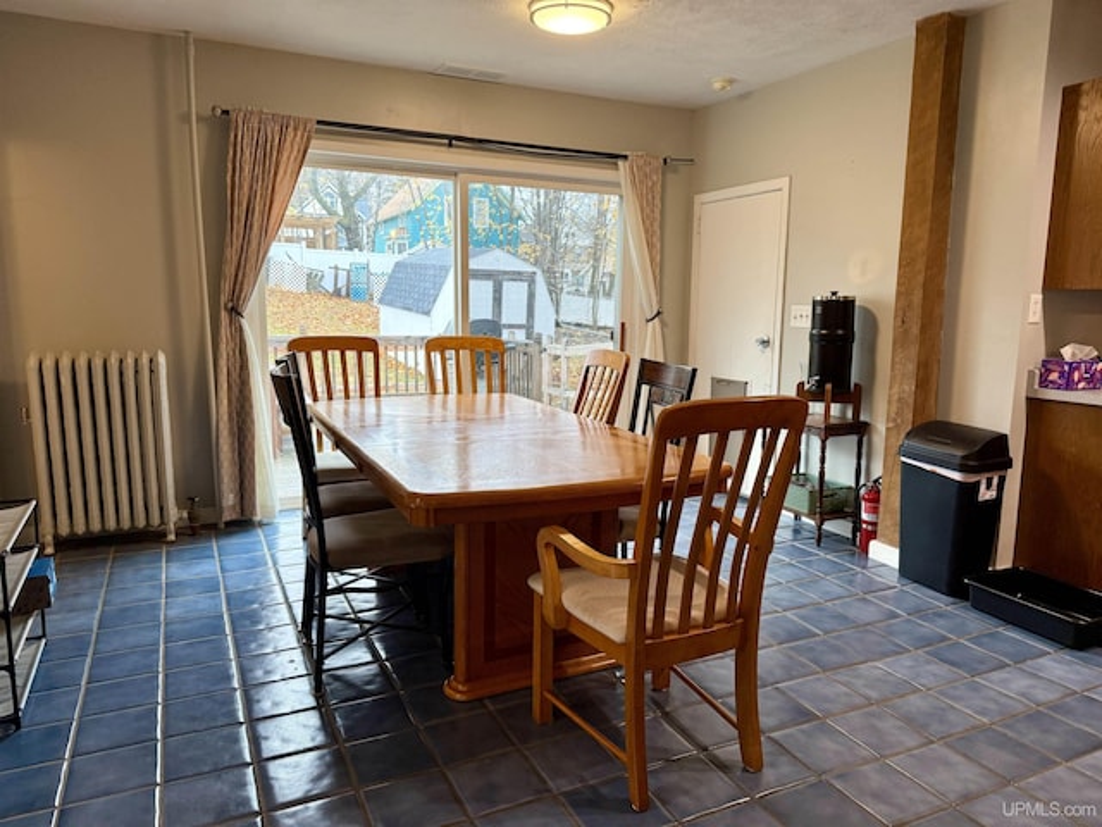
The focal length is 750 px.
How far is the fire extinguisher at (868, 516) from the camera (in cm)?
378.1
